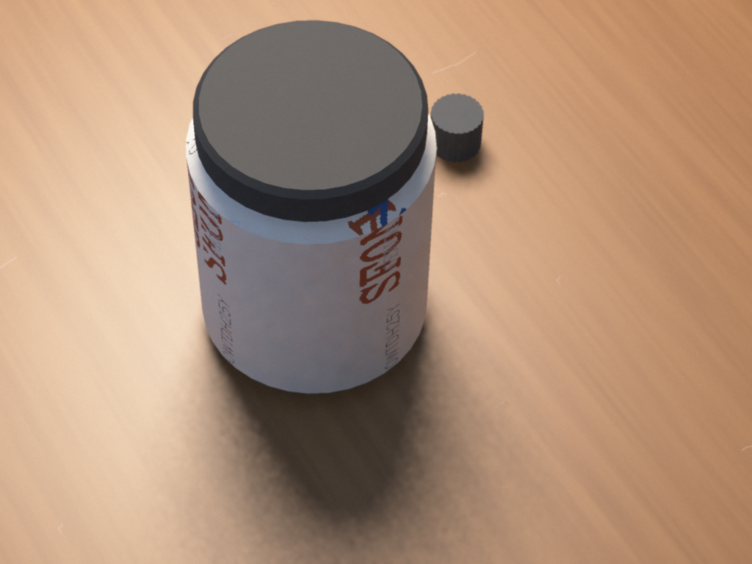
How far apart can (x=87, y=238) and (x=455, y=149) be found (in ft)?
0.46

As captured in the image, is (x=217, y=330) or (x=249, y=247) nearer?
(x=249, y=247)

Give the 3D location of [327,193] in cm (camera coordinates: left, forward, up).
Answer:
(1.4, 57.5, 2.6)

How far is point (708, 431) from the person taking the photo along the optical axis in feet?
2.15

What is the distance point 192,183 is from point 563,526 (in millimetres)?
165

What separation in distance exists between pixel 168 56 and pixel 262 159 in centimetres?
18.5

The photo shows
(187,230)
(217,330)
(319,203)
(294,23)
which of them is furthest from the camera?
(187,230)

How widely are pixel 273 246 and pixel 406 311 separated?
70 millimetres

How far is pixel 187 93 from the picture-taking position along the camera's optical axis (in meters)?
0.74

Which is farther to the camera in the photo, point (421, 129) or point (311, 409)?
point (311, 409)

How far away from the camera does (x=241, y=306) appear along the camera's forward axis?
62.7cm

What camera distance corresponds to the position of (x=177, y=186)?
715 millimetres

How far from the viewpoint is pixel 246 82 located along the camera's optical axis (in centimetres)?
59.9

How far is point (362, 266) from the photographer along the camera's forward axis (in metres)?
0.60

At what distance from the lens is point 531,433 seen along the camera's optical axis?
0.66m

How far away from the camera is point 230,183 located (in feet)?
1.91

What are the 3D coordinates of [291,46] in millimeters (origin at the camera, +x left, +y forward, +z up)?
(26, 608, 74)
